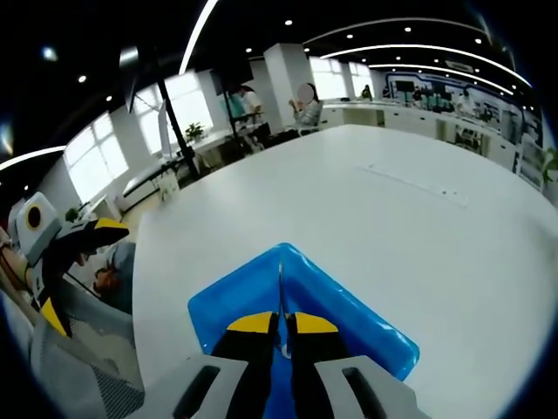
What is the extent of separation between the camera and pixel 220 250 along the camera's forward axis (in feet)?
0.948

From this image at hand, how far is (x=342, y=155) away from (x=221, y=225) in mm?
403

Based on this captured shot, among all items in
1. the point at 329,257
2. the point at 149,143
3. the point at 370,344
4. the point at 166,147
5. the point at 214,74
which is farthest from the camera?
the point at 149,143

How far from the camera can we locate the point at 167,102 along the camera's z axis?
0.539 metres

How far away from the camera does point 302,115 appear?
1806 millimetres

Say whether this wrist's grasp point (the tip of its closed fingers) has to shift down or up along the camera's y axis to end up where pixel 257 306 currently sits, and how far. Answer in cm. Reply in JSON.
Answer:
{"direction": "down", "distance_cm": 3.1}

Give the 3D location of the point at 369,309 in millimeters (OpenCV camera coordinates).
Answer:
(64, 63, 113)

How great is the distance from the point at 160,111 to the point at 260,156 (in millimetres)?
520

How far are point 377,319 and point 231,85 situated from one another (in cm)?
184.1

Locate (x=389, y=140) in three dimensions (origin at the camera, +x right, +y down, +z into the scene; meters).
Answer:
(0.425, -0.325, 0.580)

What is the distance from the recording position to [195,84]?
270.6 cm

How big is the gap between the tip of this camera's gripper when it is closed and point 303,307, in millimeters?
61

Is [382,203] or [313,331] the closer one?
[313,331]

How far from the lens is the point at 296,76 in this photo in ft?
9.005

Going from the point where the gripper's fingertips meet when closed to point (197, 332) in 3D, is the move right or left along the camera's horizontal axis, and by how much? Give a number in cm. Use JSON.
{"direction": "left", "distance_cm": 7.4}

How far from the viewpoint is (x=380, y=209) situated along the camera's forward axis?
0.280 m

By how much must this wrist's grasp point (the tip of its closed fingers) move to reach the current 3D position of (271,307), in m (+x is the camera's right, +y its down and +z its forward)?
(-0.015, 0.030, 0.062)

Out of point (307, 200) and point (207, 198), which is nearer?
point (307, 200)

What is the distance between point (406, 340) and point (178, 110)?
4208mm

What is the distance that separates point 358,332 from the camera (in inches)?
5.01

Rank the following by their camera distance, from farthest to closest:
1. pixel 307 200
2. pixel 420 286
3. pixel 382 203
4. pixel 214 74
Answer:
1. pixel 214 74
2. pixel 307 200
3. pixel 382 203
4. pixel 420 286

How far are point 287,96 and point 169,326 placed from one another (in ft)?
12.676

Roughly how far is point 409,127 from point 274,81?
2796 millimetres

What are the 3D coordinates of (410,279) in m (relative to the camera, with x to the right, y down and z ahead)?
(0.151, 0.066, 0.170)

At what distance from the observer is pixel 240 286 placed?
0.178m

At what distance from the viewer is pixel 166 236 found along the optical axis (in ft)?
1.203

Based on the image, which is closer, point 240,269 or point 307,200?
point 240,269
